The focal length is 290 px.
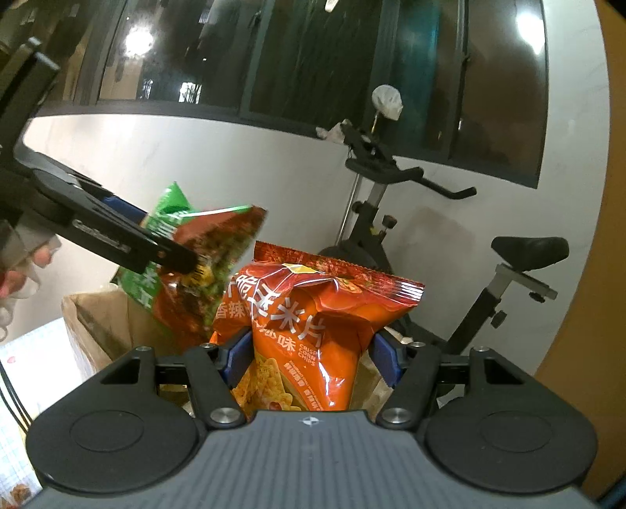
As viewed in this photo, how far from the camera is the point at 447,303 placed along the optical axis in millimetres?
1109

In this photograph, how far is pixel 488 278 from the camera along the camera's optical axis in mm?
955

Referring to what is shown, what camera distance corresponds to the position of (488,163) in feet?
3.344

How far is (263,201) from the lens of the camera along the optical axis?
4.181 feet

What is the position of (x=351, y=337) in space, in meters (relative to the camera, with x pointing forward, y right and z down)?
(0.122, 0.017, 0.033)

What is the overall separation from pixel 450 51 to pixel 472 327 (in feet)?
4.616

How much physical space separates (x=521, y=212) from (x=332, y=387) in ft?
3.463

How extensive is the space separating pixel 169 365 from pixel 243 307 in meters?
0.059

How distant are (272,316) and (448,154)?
4.524 ft

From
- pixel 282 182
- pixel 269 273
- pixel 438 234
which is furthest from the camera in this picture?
pixel 282 182

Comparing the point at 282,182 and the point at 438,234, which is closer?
the point at 438,234

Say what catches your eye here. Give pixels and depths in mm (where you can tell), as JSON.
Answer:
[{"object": "orange bag", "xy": [313, 333], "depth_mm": 122}, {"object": "cardboard box", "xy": [90, 333]}]

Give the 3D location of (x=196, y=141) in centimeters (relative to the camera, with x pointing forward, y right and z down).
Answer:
(102.4, -45.8, -47.1)

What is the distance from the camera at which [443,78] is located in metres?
1.229

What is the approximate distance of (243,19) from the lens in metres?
1.054

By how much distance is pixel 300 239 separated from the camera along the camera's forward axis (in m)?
1.447

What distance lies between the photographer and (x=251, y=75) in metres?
1.176

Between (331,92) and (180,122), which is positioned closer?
(180,122)
